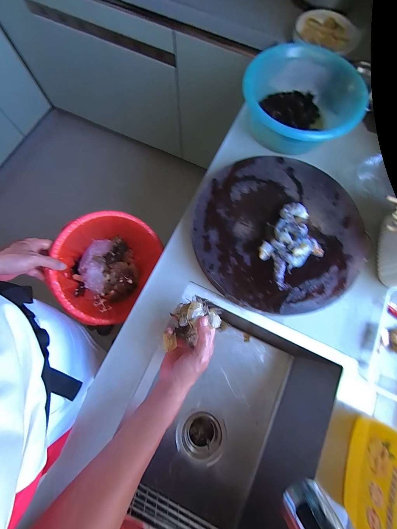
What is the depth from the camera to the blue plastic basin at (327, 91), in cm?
56.4
